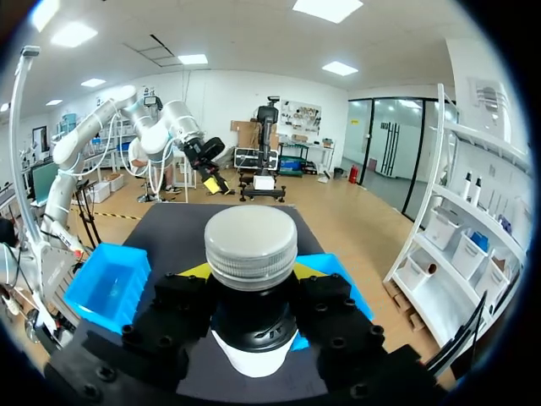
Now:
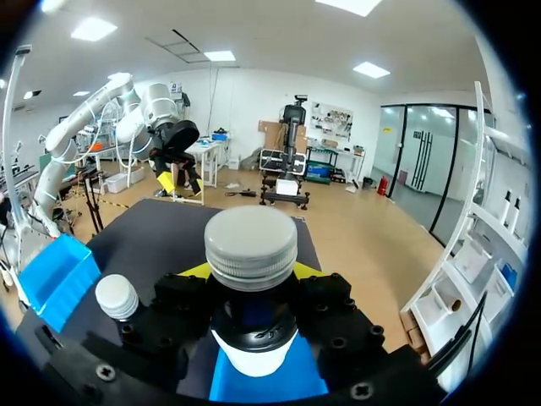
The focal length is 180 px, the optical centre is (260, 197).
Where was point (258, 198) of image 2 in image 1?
[237, 195]
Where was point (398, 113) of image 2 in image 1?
[365, 106]
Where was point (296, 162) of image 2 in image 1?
[270, 159]
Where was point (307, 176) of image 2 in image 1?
[280, 170]
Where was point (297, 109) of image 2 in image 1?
[270, 109]
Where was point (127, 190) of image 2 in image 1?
[109, 199]
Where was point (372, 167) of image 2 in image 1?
[342, 158]
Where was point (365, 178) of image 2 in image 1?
[336, 169]
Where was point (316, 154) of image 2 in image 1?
[287, 149]
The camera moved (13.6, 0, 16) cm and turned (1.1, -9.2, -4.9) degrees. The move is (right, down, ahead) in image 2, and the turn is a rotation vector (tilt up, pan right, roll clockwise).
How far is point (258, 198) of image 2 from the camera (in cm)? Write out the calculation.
In image 1: (237, 195)
Lens distortion: small
Corrected for the turn = (237, 195) rotated by (-1.1, 9.2, 4.9) degrees = (266, 198)
Shift in x = 266 - 258 = 8 px, too small to triangulate
Depth by eye ≈ 270.8 cm
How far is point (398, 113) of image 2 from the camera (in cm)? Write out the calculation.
In image 1: (365, 106)
Lens distortion: too large to triangulate
Depth by eye ≈ 289.8 cm
